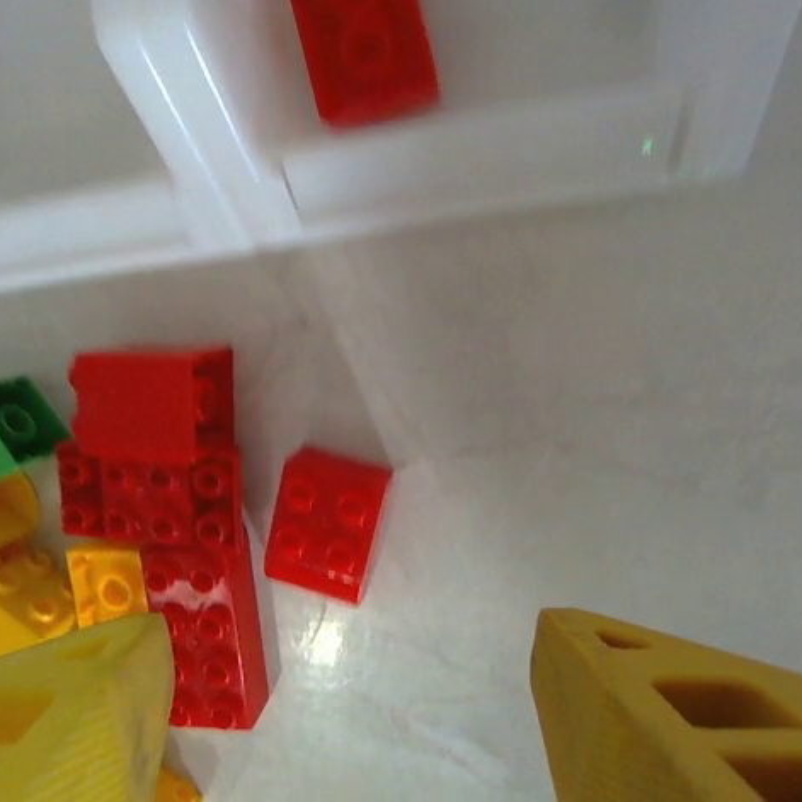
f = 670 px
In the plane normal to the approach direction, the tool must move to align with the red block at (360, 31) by 0 cm right and 8 cm up.
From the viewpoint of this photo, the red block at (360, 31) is 17 cm away.
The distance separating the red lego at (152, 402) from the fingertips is 12 cm.
